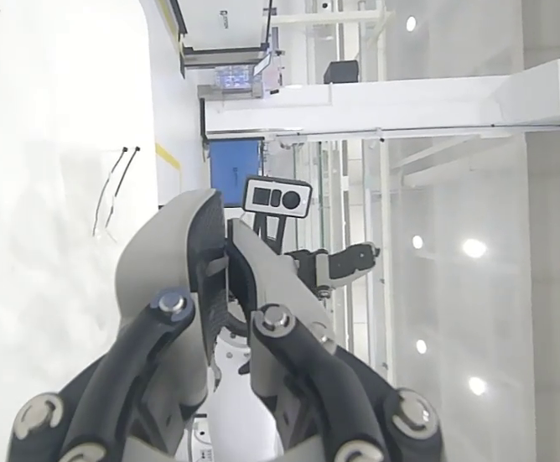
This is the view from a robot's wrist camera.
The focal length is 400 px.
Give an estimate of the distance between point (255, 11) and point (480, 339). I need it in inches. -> Roughly 116.9 in.
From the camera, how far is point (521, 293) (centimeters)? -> Roughly 292.2 cm.
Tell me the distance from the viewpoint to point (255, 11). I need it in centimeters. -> Roughly 256.7 cm.
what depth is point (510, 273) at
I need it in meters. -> Roughly 3.010 m.
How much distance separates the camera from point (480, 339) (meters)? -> Roughly 3.360 m.
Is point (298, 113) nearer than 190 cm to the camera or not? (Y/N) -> N.
